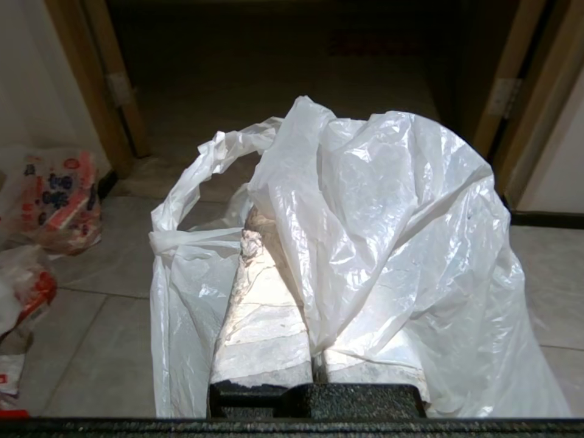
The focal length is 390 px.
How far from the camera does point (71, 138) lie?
42.58 inches

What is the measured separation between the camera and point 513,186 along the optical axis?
1066 mm

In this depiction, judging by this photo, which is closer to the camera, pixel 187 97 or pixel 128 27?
pixel 187 97

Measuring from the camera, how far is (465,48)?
1.493 metres

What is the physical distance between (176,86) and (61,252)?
3.535 feet

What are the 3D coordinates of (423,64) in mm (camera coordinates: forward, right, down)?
(1908, 613, -732)

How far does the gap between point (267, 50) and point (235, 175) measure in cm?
112.6

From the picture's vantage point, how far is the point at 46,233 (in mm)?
954

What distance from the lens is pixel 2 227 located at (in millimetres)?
912

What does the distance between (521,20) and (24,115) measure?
1289 millimetres

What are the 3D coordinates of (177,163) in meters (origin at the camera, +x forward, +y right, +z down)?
(1.336, -0.400, -0.193)

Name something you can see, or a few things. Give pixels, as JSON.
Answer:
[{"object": "trash bag", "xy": [387, 231]}]

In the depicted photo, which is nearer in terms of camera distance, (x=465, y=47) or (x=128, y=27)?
(x=465, y=47)

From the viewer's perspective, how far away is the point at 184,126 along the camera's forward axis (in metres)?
1.527

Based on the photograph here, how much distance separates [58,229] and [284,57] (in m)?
1.480

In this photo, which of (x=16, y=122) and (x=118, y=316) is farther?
(x=16, y=122)

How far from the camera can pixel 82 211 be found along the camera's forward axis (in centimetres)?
100.3

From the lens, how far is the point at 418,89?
1705 millimetres
